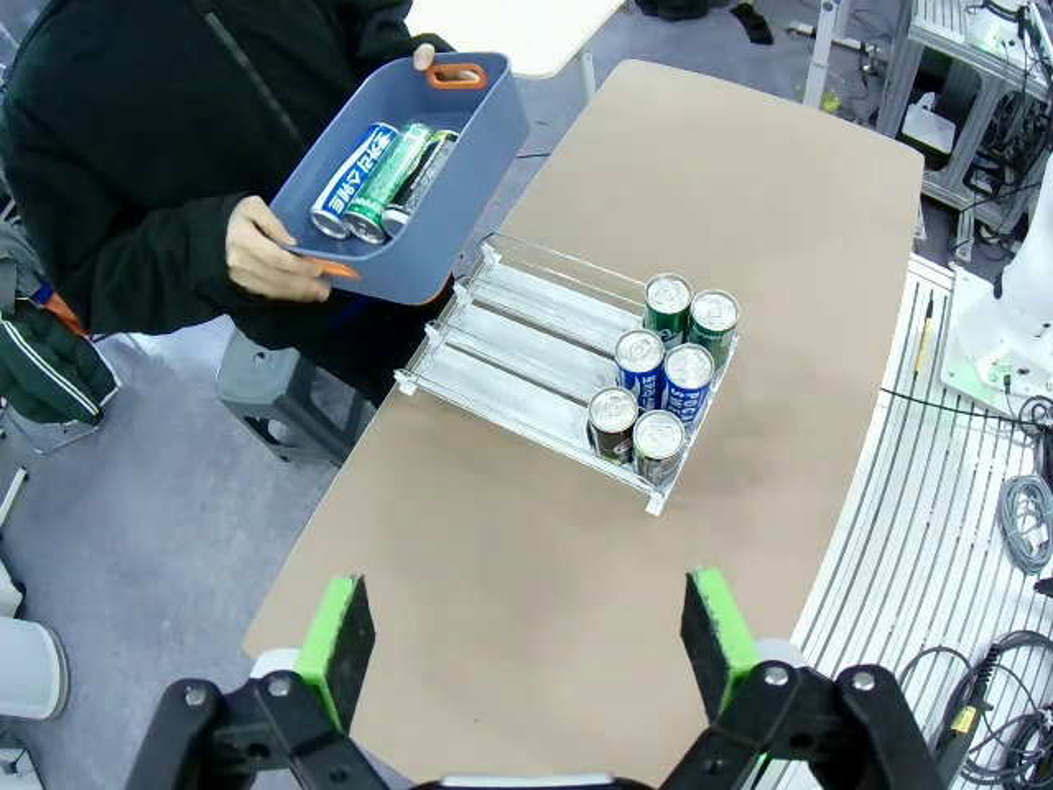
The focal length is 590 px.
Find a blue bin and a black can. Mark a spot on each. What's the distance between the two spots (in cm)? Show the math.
Blue bin: pixel (403, 270), depth ≈ 54.6 cm
Black can: pixel (612, 407), depth ≈ 60.2 cm
Difference across the image ≈ 24.3 cm
Depth difference = 60.2 − 54.6 = 5.6 cm
Straight-line distance = √(difference across the image² + depth difference²) = √(24.3² + 5.6²) = 24.9 cm
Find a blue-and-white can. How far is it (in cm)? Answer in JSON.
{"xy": [331, 206], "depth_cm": 58.2}
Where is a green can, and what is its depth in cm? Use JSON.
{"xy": [364, 214], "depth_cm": 56.6}
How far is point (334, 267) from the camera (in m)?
0.545
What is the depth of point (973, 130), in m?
1.349
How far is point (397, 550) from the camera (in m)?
0.705
